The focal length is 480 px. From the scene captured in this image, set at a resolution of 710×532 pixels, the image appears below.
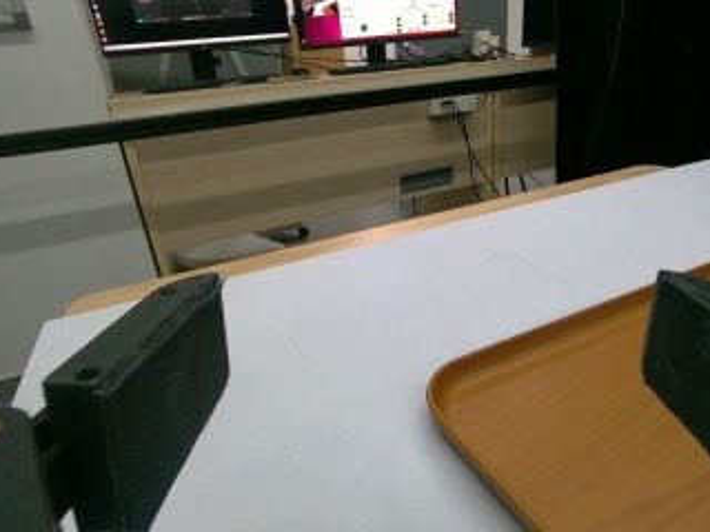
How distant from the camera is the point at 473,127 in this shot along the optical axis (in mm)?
1594

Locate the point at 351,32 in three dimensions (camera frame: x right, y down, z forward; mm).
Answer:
(-10, -826, 1695)

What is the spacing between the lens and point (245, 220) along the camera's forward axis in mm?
1466

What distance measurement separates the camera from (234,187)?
141.1cm

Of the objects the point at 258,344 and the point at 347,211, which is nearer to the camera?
the point at 258,344

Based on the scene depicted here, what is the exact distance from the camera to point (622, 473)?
190 mm

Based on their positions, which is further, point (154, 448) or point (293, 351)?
point (293, 351)

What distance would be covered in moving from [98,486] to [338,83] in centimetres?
139.4

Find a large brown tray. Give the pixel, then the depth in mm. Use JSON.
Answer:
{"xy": [580, 408], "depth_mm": 227}

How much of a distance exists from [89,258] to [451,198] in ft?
4.063

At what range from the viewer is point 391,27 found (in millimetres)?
1711

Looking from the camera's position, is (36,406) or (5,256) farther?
(5,256)

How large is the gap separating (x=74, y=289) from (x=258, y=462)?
50.65 inches

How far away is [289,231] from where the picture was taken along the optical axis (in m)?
2.287

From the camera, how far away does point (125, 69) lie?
1840mm

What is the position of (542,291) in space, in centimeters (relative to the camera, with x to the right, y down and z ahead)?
(13.7, 1.9, 34.4)

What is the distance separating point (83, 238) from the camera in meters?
1.279

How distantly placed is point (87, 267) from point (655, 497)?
1.393 metres
